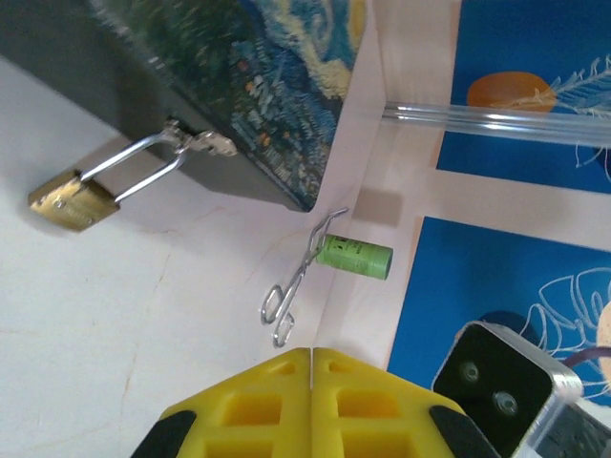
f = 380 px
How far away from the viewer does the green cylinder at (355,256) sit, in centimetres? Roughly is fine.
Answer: Somewhere near 55 centimetres.
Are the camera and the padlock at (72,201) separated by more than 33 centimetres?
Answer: no
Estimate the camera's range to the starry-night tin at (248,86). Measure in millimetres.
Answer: Looks like 171 millimetres.
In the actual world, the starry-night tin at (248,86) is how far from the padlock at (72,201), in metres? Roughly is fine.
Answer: That's roughly 0.10 metres.
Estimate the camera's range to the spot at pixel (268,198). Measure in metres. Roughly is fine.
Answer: Looks like 0.26 metres.
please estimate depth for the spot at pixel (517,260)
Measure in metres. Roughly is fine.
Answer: 0.70 metres from the camera.
